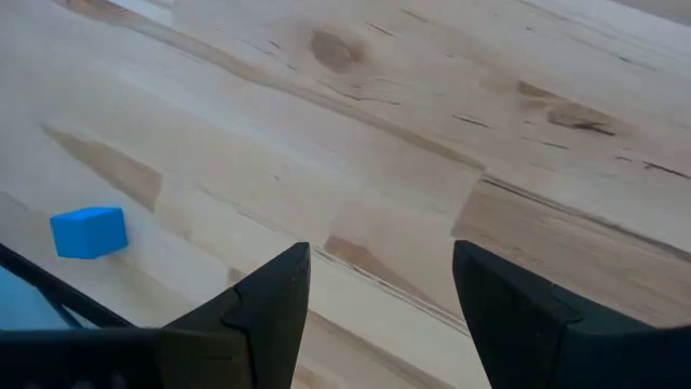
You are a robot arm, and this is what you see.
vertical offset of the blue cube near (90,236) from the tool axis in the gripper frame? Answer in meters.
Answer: Move the gripper 0.054 meters down.
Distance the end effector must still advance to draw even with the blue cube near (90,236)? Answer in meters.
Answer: About 0.118 meters along the axis.
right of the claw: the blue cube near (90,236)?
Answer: no
